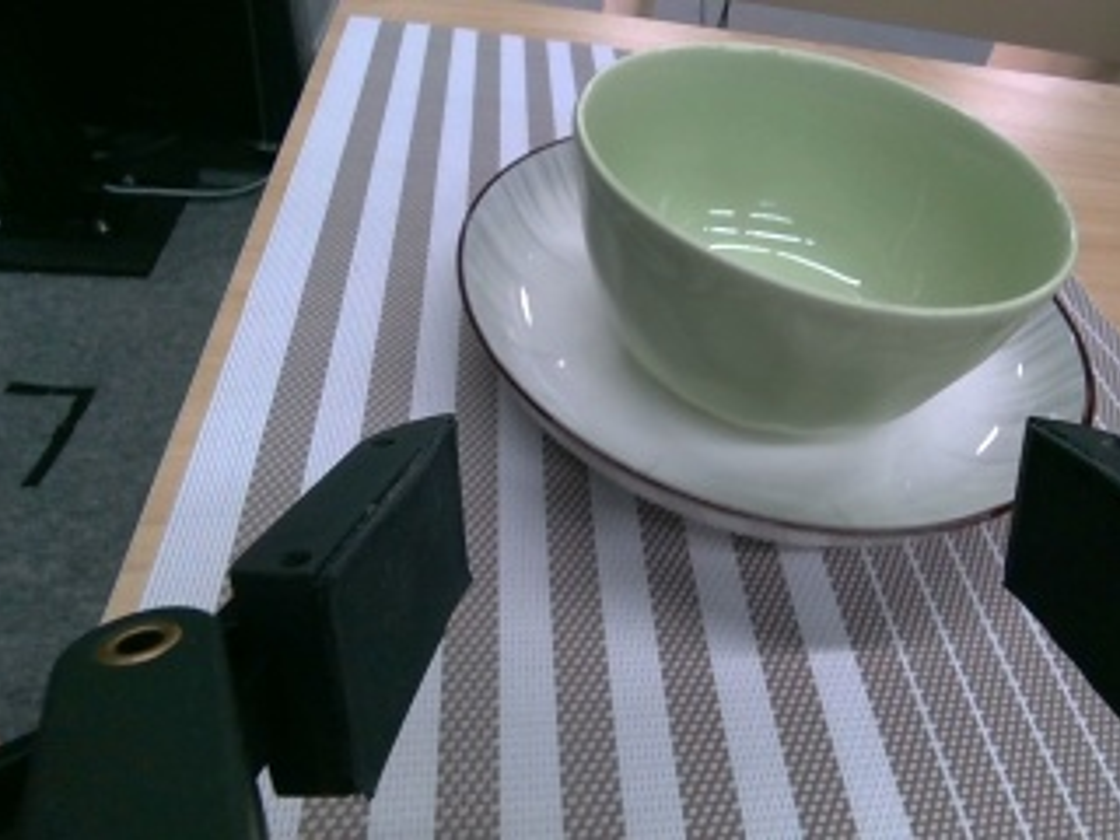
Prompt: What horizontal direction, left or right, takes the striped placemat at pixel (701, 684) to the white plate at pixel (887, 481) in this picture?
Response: right

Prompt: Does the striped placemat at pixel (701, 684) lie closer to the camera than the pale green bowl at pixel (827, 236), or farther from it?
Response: closer

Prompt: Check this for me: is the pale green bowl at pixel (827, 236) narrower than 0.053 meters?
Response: No.

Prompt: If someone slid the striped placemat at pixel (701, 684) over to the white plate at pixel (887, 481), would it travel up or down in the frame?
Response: up

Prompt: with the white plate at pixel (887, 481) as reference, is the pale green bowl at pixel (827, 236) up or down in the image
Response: up

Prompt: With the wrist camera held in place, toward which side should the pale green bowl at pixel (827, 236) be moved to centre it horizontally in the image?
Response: left

